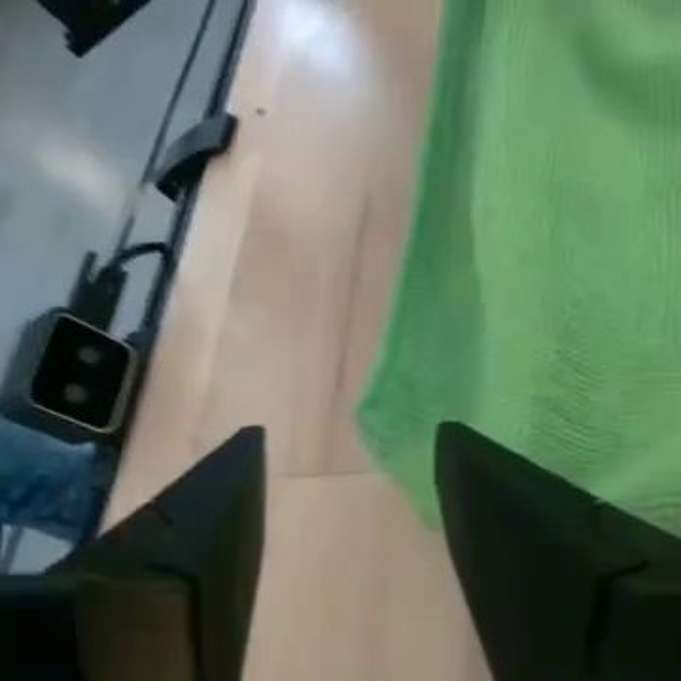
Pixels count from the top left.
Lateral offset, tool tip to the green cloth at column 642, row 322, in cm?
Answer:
6.8 cm right
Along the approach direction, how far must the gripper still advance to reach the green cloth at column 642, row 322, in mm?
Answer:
About 34 mm
